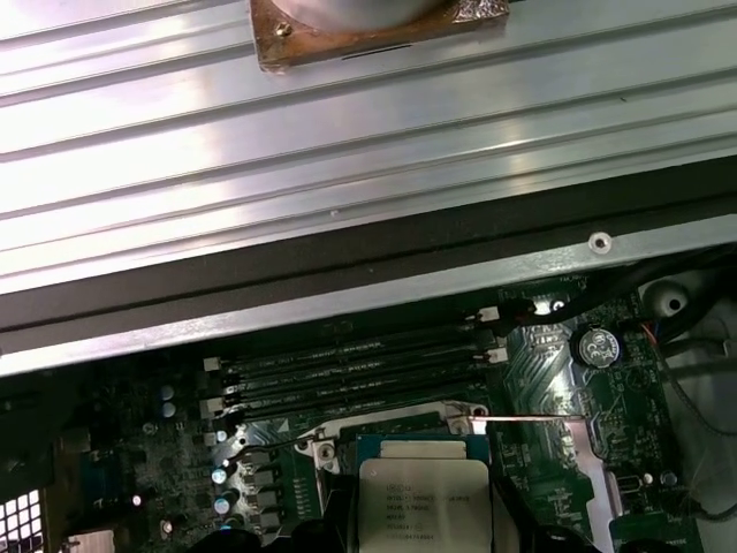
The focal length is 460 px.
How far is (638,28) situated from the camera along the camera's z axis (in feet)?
0.929

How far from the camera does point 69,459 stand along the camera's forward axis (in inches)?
8.88

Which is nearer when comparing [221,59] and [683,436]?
[683,436]

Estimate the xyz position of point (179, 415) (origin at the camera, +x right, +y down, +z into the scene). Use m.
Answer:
(-0.103, 0.072, 0.245)

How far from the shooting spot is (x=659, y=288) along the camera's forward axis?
0.257 meters

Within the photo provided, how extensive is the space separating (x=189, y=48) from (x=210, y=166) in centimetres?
8.3

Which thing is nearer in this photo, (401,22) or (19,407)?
(19,407)

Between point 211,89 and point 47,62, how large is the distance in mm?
118

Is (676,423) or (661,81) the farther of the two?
(661,81)

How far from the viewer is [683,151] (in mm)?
274

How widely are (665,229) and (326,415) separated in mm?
187

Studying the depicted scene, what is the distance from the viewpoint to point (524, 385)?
0.782 feet

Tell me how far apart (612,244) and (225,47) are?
11.26 inches

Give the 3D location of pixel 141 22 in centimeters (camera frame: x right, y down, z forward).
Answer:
(-15.3, -17.5, 30.3)

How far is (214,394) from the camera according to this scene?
0.241m

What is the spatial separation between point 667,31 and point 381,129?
0.189 metres

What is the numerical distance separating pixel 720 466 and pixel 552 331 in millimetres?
110

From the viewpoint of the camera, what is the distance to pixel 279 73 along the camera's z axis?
29.0 cm

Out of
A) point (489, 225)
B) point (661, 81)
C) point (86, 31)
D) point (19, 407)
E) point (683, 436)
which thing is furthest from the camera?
point (86, 31)

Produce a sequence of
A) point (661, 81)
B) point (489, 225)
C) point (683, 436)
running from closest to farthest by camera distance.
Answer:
point (489, 225) < point (683, 436) < point (661, 81)

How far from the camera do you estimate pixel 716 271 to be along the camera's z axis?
25.7 centimetres

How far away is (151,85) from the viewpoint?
296 mm

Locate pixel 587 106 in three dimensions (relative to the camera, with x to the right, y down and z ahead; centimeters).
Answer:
(13.5, -10.9, 27.9)
